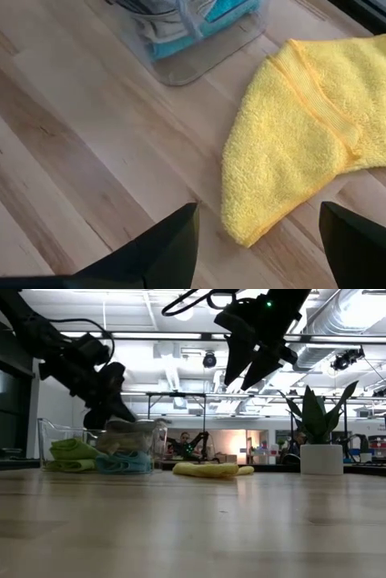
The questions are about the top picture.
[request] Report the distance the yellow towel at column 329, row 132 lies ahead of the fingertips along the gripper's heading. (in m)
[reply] Approx. 0.175 meters.
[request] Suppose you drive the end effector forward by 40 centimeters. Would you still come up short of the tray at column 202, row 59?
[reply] Nope.
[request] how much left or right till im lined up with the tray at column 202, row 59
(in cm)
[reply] 4.6 centimeters to the left.
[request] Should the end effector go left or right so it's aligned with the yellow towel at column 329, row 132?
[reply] Right.
